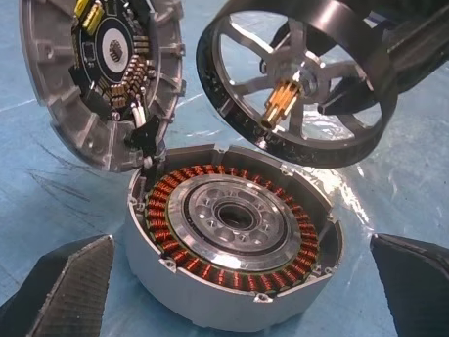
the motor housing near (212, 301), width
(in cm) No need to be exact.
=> 8
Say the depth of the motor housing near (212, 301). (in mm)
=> 128
